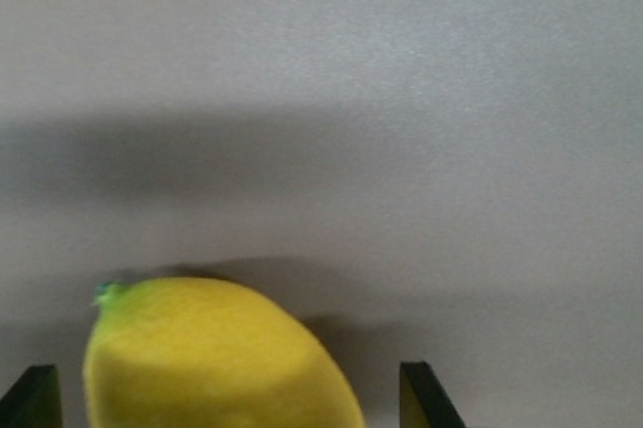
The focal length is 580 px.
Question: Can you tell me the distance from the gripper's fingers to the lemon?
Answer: around 0.9 in

